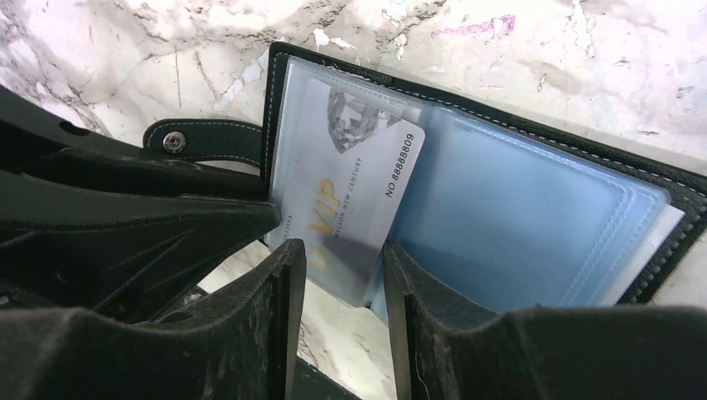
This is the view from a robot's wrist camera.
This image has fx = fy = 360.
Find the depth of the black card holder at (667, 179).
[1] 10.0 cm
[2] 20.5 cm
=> 1
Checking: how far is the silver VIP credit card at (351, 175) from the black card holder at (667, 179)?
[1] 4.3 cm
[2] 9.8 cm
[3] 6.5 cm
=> 2
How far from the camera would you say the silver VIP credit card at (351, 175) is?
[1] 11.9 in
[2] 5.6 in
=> 2
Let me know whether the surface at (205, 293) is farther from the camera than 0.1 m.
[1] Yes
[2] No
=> 1
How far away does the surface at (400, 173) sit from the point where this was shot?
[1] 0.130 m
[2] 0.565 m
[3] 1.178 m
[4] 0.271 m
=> 1
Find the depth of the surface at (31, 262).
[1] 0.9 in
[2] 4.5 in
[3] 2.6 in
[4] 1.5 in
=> 2
